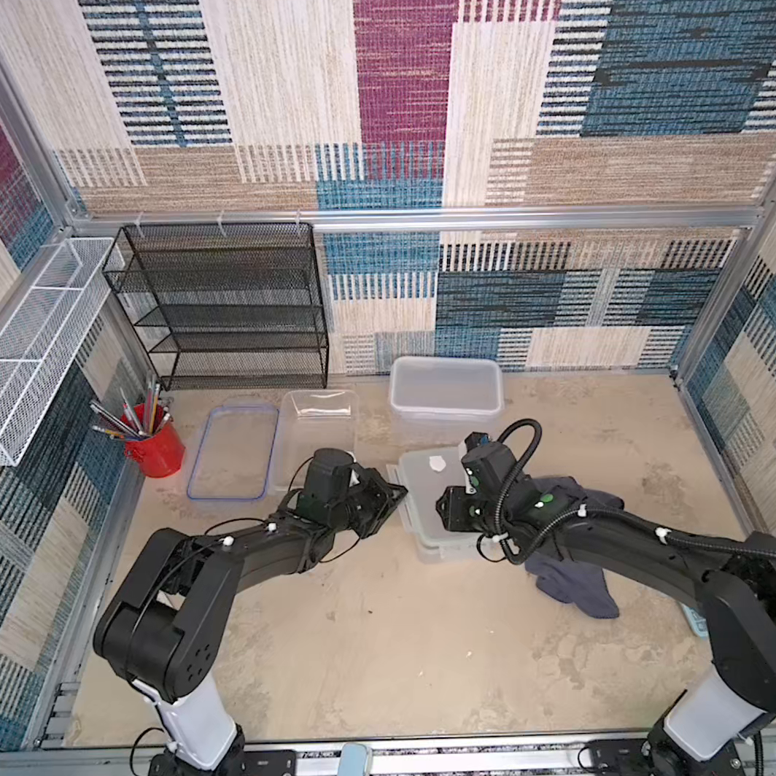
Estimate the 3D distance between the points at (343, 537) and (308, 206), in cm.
56.6
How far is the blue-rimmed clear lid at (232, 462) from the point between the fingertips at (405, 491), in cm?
39.1
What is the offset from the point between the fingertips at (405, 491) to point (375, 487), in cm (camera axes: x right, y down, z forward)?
-4.6, -1.6, -9.6
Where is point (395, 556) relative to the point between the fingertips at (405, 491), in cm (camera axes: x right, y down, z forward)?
-1.6, 11.8, 3.2
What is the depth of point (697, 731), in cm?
61.2
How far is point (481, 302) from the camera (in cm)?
113.0
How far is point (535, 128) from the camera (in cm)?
85.6
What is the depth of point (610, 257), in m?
1.049
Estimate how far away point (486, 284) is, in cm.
109.1
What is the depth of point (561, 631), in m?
0.876
